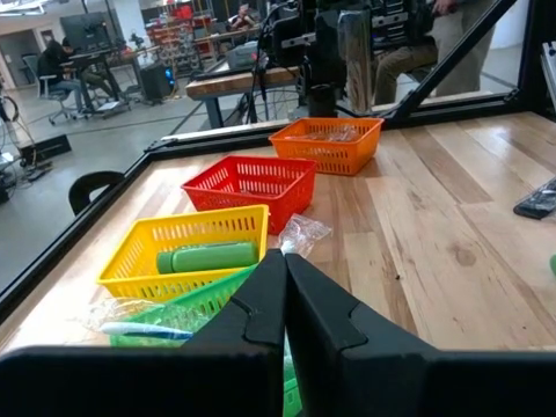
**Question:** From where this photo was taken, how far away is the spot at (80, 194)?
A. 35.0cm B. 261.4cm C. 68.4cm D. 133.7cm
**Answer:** C.

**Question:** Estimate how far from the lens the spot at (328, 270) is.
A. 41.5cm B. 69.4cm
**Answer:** A.

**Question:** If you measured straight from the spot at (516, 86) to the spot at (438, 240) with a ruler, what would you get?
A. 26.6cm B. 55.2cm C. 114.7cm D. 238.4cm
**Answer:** B.

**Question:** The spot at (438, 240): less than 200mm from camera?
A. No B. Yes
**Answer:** A.

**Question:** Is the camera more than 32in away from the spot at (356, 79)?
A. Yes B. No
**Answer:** B.

